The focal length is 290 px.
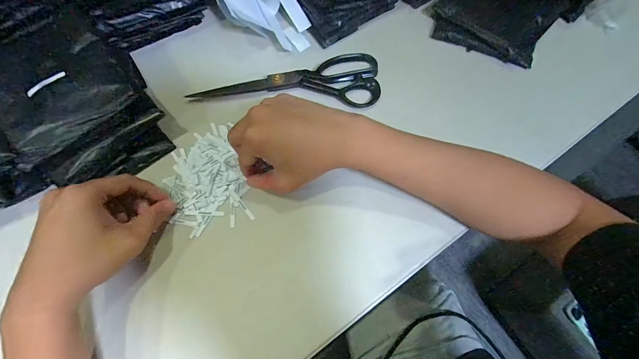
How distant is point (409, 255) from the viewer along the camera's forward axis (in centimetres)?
31.9

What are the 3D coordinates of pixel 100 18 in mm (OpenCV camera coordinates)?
(-242, -177, 321)

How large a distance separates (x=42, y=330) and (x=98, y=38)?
28.7 centimetres

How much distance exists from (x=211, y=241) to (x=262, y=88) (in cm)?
20.2

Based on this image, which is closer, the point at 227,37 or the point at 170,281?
the point at 170,281

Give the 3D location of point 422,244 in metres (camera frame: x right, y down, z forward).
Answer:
(0.114, 0.072, 0.323)

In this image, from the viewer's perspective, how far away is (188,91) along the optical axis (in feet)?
1.243

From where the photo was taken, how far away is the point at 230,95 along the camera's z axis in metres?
0.382

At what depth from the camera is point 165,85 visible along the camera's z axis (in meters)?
0.379

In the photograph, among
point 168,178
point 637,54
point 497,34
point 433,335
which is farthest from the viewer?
point 637,54

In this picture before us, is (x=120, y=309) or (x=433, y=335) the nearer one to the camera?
(x=120, y=309)

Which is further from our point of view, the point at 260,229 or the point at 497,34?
the point at 497,34

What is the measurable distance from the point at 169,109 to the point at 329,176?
0.729 feet

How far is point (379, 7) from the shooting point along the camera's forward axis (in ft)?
1.364

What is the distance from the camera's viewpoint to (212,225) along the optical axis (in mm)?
328

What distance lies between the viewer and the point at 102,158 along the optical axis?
0.319m

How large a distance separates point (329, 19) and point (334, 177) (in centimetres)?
21.8

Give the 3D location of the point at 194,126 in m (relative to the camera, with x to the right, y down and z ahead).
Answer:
(-0.157, -0.067, 0.367)

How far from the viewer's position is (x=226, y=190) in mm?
342

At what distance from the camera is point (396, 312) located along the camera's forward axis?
46.3 cm

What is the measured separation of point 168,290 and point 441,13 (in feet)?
1.631

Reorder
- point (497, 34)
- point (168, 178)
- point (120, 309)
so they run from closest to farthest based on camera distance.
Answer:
point (120, 309) → point (168, 178) → point (497, 34)

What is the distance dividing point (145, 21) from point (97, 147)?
168 millimetres
